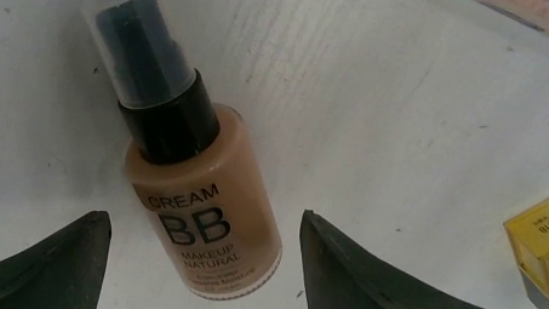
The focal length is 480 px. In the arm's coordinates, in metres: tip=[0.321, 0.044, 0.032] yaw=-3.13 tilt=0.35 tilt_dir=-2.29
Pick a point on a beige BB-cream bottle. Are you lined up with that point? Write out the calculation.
Beige BB-cream bottle: at (196, 187)
Where the gripper would land: (203, 219)
Offset right in the picture ≈ -0.004 m
Offset up in the picture ≈ 0.026 m
Picture right, in the arm's axes = (cos(yaw), sin(yaw)) = (cos(-3.13), sin(-3.13)) = (-1.000, -0.012)
Picture up, in the arm's axes = (-sin(yaw), cos(yaw)) = (0.012, -1.000)
Move = offset right * picture right + offset up * picture up = -0.004 * (-1.000, -0.012) + 0.026 * (0.012, -1.000) = (0.004, -0.026) m
New position = tip + move = (0.321, 0.044) + (0.004, -0.026) = (0.325, 0.018) m
Distance to move = sqrt(0.004^2 + (-0.026)^2) = 0.026 m
Lined up (within 0.02 m)? 0.026 >= 0.02, so no
